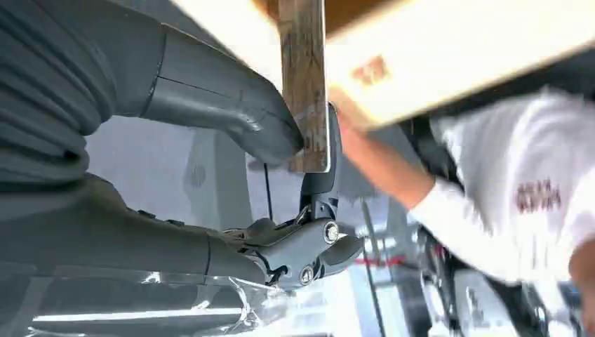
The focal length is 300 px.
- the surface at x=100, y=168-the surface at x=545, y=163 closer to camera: the surface at x=545, y=163
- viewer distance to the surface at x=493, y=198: 76 centimetres
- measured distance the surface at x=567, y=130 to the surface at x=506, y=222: 26 centimetres
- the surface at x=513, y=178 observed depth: 74 centimetres
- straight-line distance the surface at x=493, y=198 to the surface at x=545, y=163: 14 centimetres
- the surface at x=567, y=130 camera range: 72 centimetres
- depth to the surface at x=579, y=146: 70 centimetres
